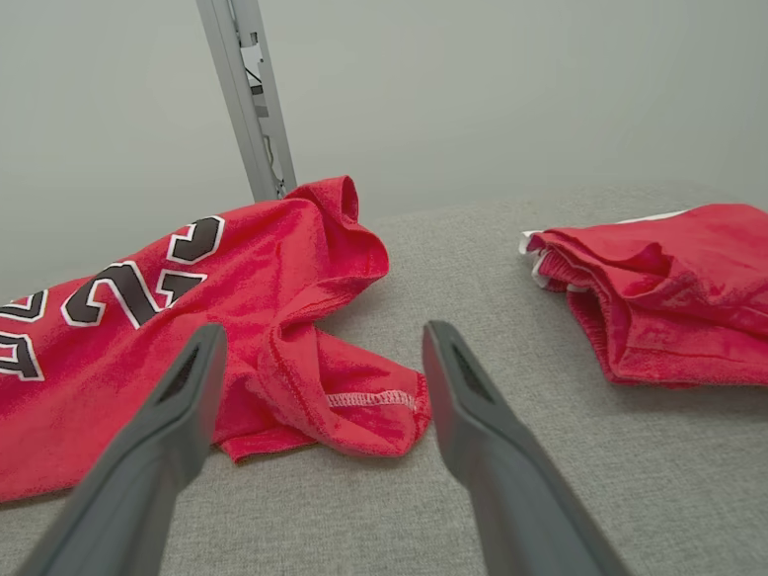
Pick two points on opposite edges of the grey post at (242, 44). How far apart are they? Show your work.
Physical span ~ 7.1 cm
Opposite edges: (211, 52), (265, 39)
Apparent span = sqrt((265 - 211)**2 + (52 - 39)**2) = 56 px
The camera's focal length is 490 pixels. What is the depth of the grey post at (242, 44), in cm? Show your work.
Depth = focal length * physical span / apparent span = 490 * 7.1 / 56 = 62.1 cm
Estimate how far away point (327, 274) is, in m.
0.298
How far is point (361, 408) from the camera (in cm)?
22.6
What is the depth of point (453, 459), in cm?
8.3
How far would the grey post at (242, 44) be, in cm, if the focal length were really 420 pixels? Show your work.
Depth = focal length * physical span / apparent span = 420 * 7.1 / 56 = 53.2 cm
